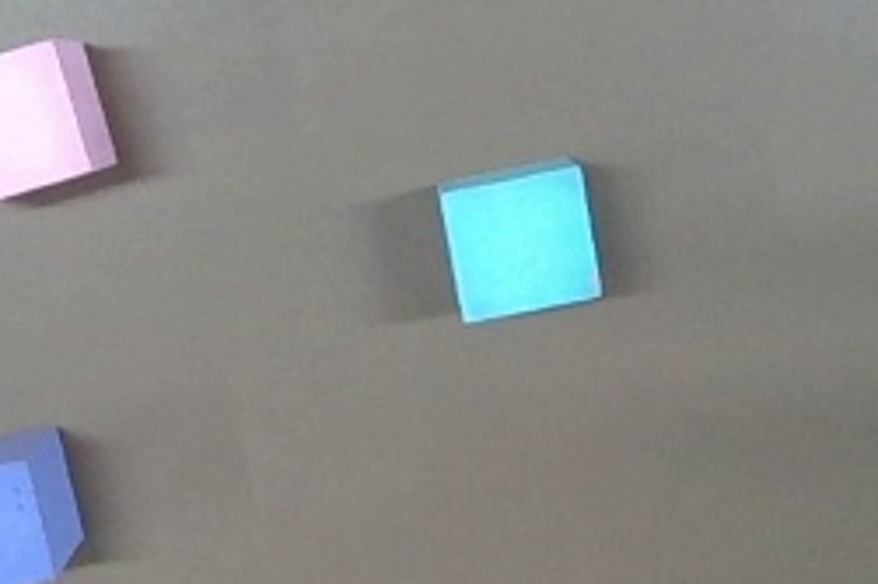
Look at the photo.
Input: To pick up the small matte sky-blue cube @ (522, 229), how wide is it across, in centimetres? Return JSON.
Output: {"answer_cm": 6.4}
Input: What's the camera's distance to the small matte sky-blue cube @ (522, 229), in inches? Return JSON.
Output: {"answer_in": 23.3}
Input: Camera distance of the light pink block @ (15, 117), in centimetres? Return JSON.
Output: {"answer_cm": 58.9}
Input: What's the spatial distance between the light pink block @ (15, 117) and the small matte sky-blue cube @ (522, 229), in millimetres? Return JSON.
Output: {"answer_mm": 226}
